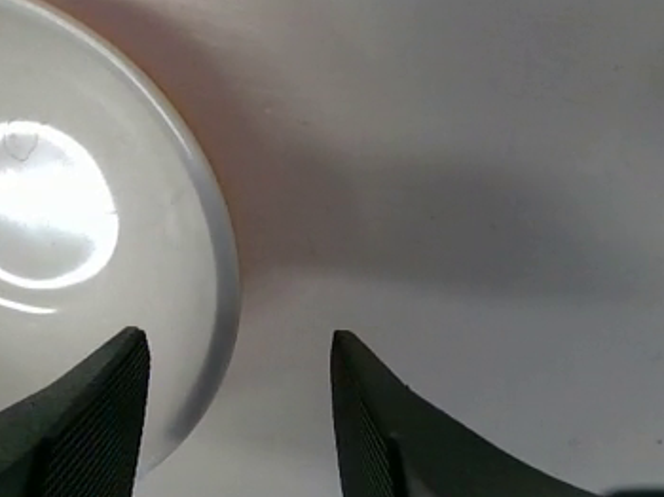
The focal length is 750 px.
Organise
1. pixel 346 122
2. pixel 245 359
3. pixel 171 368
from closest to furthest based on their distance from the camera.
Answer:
1. pixel 171 368
2. pixel 346 122
3. pixel 245 359

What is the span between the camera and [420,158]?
0.191 metres

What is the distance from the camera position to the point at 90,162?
0.188 metres

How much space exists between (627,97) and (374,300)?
81 millimetres

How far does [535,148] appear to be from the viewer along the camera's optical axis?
191mm

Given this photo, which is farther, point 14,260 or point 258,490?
point 258,490

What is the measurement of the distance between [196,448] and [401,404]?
13.6 cm

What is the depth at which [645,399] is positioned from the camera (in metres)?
0.217

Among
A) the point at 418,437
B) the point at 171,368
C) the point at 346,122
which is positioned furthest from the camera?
the point at 346,122

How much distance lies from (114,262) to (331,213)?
0.060 meters

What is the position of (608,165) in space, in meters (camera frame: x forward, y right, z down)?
(0.193, 0.069, -0.021)

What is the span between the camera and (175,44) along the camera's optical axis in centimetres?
18.0

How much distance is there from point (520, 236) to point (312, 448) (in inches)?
3.42

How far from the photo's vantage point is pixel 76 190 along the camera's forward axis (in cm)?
19.0

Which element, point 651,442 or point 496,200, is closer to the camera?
point 496,200

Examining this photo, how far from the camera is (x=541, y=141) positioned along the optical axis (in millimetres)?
190

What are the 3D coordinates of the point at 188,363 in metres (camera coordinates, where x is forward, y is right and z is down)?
(0.156, -0.031, 0.024)

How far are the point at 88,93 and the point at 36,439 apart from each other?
115mm

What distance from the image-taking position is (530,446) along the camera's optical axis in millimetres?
223

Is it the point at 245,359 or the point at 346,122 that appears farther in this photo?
the point at 245,359

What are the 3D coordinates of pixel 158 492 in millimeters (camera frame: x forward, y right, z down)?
(228, -54, 76)

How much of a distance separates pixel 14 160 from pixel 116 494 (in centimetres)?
10.8

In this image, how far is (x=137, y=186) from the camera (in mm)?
188
